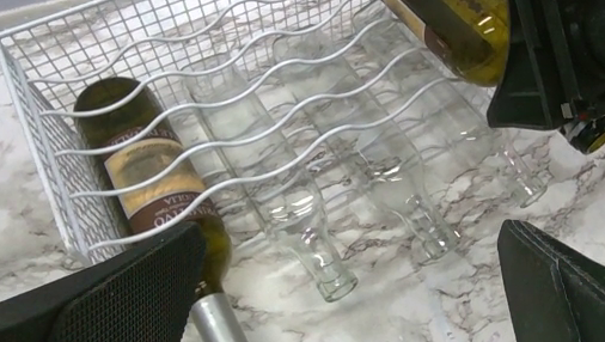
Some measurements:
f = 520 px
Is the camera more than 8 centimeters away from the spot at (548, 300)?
Yes
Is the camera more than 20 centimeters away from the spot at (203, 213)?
Yes
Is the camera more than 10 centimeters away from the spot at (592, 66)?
Yes
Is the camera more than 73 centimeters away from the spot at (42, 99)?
No
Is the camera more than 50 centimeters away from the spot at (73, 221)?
No
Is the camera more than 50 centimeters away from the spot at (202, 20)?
Yes
